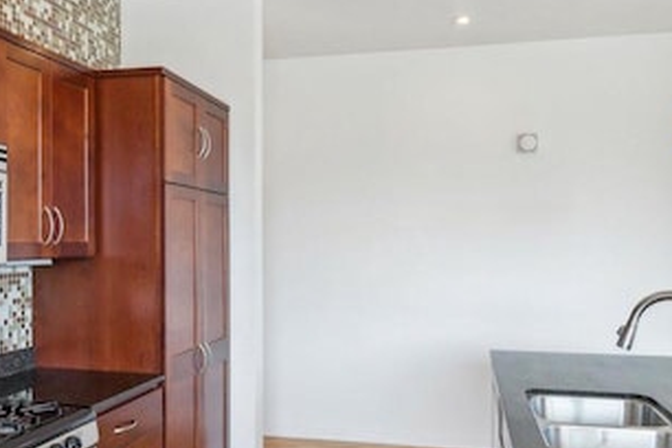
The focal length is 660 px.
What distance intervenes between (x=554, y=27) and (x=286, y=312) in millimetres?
2583

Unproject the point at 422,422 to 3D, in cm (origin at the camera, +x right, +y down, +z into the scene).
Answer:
(59, 137, 451)

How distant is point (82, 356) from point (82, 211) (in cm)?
62

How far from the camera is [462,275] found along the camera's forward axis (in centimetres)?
451

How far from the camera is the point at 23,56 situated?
234 cm

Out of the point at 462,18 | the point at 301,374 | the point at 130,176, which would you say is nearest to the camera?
the point at 130,176

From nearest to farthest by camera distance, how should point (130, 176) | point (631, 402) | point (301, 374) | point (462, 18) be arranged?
point (631, 402) → point (130, 176) → point (462, 18) → point (301, 374)

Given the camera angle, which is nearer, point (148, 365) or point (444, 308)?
point (148, 365)

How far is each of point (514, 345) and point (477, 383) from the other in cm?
36

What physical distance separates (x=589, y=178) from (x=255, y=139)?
226 centimetres

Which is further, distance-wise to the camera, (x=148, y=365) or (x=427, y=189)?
(x=427, y=189)

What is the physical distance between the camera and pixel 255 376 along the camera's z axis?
342 centimetres

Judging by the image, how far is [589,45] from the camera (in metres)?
4.39

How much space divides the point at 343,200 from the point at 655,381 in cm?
258

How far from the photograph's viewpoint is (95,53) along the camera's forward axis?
3.35 meters

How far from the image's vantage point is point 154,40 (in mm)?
3543

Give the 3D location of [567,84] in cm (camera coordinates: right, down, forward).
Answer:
(150, -91, 441)

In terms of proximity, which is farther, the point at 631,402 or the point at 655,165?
the point at 655,165

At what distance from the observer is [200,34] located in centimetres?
349

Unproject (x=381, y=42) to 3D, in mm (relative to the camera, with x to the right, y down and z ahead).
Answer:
(289, -1198, 4429)

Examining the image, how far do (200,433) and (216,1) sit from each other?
2191 mm

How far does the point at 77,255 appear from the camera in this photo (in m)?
2.62

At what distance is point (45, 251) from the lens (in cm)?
241
